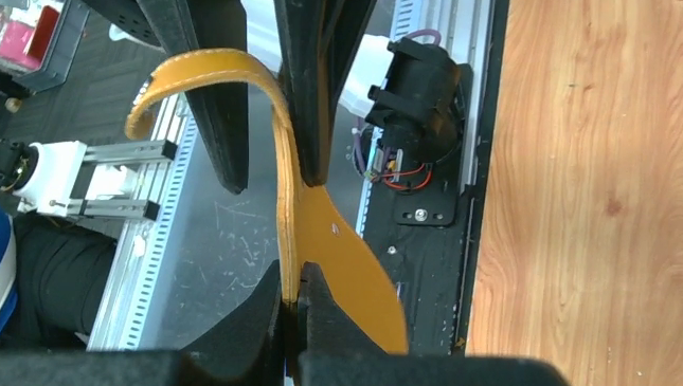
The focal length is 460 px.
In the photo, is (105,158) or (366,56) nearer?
(366,56)

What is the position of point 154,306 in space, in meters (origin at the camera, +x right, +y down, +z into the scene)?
(-0.285, 0.172, 0.670)

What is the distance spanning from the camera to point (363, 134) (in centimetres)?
59.3

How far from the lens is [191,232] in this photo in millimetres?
686

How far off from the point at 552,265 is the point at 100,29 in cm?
343.4

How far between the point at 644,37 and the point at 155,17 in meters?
0.51

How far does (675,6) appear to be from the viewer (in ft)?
1.53

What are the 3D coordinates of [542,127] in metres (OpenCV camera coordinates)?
(0.207, -0.068, 0.485)

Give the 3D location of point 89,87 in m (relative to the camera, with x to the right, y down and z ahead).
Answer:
(-1.613, -0.678, 2.843)

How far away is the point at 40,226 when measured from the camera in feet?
2.92

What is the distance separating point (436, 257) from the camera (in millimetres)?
487

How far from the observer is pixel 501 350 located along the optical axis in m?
0.43

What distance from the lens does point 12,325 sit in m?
0.87

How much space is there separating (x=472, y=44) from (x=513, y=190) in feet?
0.65

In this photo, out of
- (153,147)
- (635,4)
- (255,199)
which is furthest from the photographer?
(153,147)

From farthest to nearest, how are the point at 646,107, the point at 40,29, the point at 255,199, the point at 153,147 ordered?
the point at 40,29 → the point at 153,147 → the point at 255,199 → the point at 646,107

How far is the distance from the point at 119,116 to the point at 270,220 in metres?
2.27

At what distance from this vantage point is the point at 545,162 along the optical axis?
1.541 ft

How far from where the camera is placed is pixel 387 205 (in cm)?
53.6

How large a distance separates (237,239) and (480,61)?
0.39 metres

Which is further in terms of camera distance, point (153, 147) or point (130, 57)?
point (130, 57)

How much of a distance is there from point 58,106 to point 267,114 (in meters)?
2.94

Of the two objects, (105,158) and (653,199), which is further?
(105,158)
